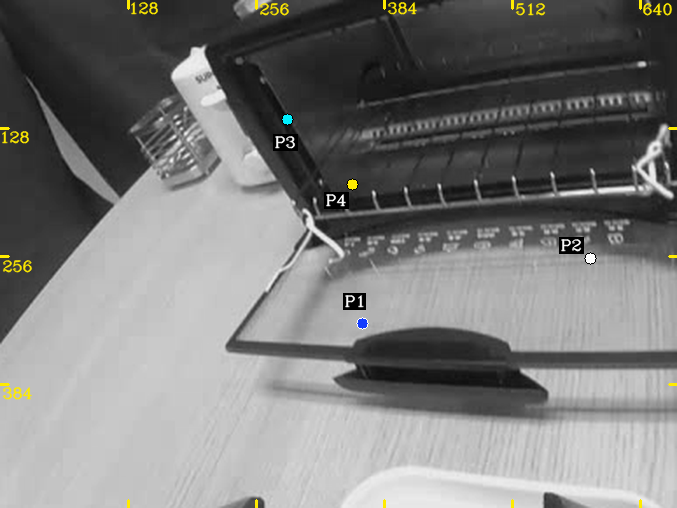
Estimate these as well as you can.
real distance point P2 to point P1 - 14 cm
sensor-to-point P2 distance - 30 cm
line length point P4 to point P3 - 7 cm
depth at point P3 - 36 cm
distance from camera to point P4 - 37 cm
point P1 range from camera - 33 cm
